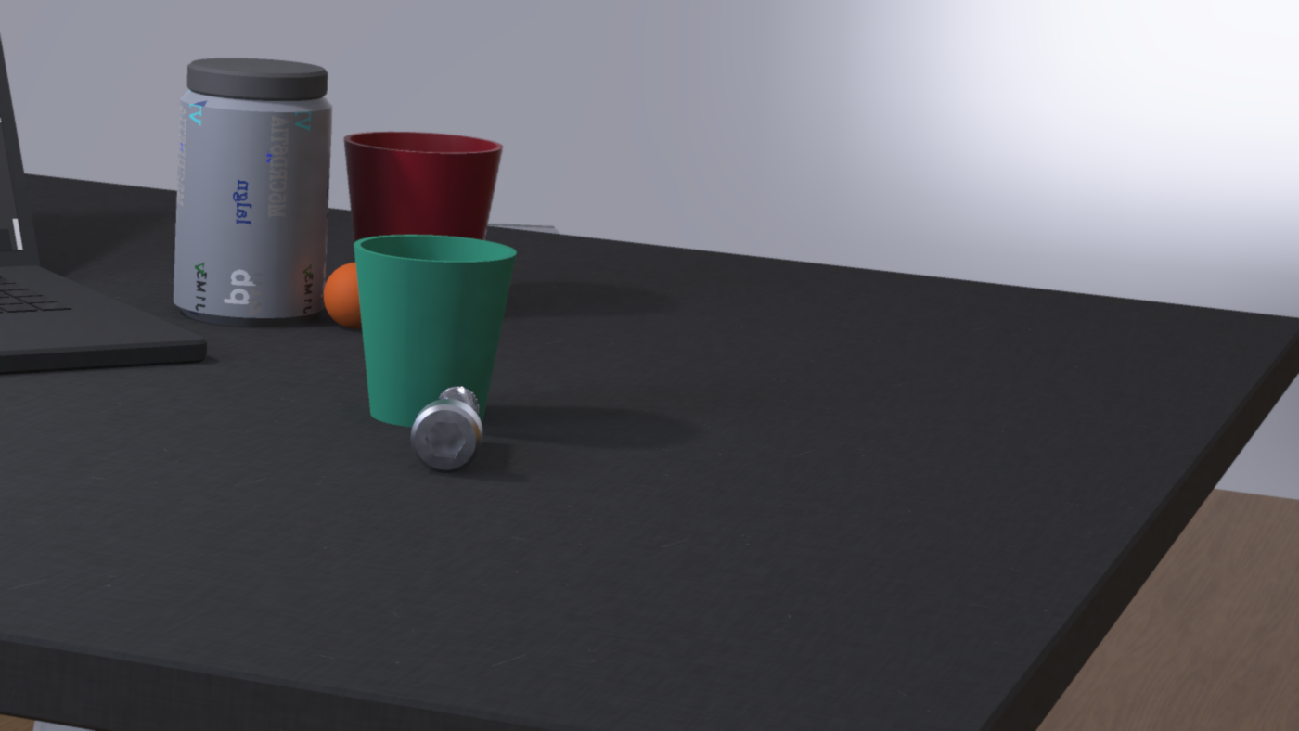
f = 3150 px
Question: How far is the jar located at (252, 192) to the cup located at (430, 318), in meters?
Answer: 0.25 m

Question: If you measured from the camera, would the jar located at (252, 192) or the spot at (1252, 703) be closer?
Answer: The jar located at (252, 192)

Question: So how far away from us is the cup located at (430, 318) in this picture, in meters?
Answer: 1.46 m

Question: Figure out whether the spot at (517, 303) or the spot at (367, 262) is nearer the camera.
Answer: The spot at (367, 262)

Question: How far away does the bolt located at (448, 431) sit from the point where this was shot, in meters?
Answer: 1.39 m

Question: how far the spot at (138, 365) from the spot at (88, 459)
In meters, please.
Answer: 0.20 m

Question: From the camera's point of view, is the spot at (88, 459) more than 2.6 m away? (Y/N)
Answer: N

